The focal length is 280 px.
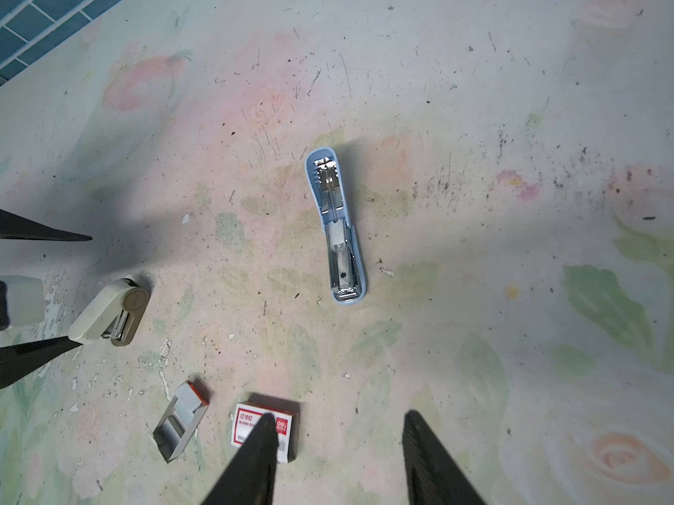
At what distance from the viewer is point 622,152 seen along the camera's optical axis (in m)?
0.18

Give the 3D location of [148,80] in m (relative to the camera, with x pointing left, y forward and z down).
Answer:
(0.259, 0.400, -0.221)

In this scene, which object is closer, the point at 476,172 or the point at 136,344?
the point at 476,172

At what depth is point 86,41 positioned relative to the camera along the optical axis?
0.50 meters

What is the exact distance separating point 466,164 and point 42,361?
0.38 meters

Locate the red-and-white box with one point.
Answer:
(249, 419)

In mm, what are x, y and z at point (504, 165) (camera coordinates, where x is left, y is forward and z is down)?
(-118, 203, -57)

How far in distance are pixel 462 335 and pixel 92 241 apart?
442 millimetres

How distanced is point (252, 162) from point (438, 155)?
178 mm

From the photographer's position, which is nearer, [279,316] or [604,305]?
[604,305]

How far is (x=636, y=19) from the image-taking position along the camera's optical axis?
0.641 ft

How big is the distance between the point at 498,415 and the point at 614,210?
136 millimetres

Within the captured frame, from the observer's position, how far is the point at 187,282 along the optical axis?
28.9 cm

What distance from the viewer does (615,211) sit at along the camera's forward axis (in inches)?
6.85

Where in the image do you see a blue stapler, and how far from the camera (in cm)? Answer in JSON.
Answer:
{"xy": [335, 232], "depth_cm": 22.1}

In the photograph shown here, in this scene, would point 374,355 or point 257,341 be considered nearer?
point 374,355

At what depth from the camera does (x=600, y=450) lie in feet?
0.49

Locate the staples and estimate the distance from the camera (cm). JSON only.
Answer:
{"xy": [182, 423], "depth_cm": 24.9}

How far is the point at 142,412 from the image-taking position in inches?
10.76

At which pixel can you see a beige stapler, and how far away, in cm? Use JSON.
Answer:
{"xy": [108, 314], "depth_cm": 27.4}

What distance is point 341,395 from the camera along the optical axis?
0.680ft
